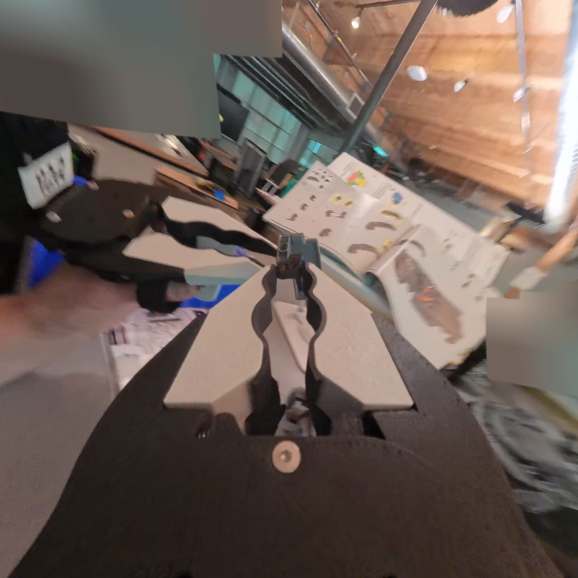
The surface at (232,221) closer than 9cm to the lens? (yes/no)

No.

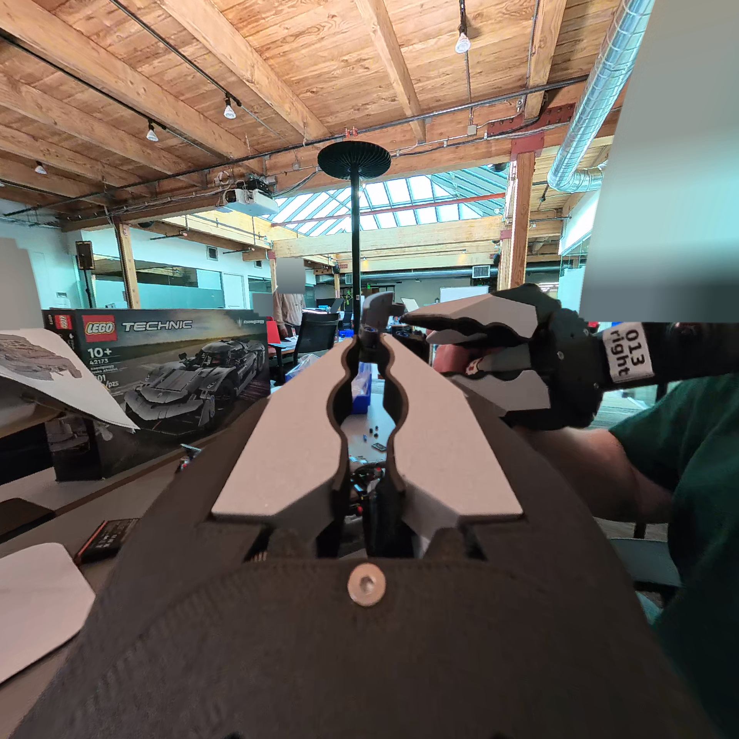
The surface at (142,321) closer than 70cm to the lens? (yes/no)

Yes.

